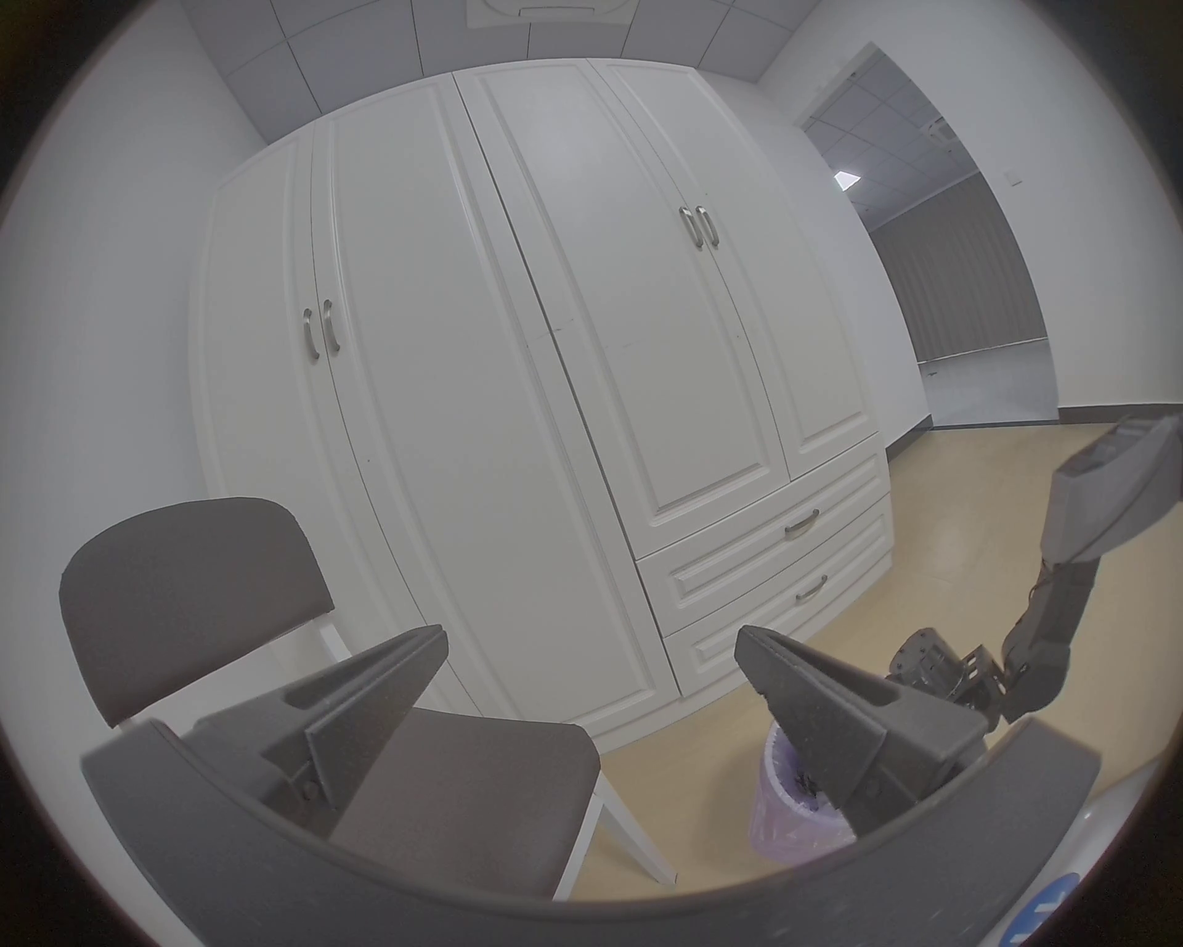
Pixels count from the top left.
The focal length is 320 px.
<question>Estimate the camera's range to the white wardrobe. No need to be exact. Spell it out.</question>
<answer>five hundred thirty-three millimetres</answer>
